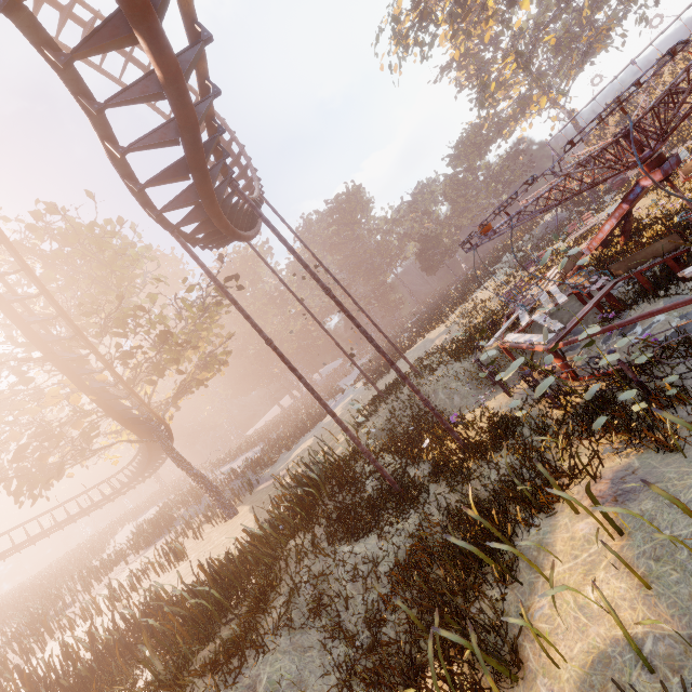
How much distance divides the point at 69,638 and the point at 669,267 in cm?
2585

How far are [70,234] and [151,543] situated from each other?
19.5 meters

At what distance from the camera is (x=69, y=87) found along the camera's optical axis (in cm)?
491

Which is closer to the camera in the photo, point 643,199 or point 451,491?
point 451,491

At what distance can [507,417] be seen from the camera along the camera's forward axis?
8.76 m

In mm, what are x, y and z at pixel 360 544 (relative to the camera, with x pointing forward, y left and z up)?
(8016, -338, -4596)

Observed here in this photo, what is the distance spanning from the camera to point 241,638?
655 centimetres

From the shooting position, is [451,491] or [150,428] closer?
[451,491]

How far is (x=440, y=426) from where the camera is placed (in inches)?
441

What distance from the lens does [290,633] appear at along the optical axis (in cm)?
668

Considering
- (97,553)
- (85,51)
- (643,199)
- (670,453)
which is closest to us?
(85,51)

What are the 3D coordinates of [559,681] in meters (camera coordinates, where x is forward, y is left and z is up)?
(3.75, -2.31, -3.64)

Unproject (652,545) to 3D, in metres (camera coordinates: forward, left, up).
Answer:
(4.00, -3.55, -2.31)

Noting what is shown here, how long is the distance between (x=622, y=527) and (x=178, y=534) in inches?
926

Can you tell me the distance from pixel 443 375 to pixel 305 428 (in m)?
20.6

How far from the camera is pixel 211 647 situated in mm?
7734

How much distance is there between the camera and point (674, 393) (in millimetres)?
5445

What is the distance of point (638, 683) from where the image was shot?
10.7 feet

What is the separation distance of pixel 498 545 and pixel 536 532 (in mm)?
1138

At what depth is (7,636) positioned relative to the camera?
62.7ft

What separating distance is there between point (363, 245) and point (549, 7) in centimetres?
4420

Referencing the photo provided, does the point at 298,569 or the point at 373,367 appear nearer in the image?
the point at 298,569

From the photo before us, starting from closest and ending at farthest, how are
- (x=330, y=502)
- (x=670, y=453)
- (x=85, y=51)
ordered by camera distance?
(x=85, y=51) < (x=670, y=453) < (x=330, y=502)
